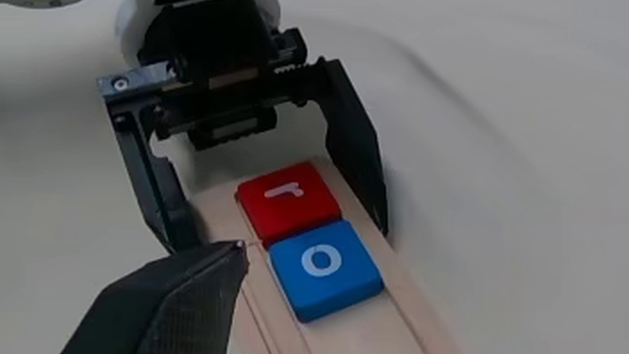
Input: Tell me the distance from the viewpoint to the red block at (290, 201). [centimetres]
Output: 27.2 cm
Input: Measure the width of the red block at (290, 201) from the image. [centimetres]
Output: 3.2 cm
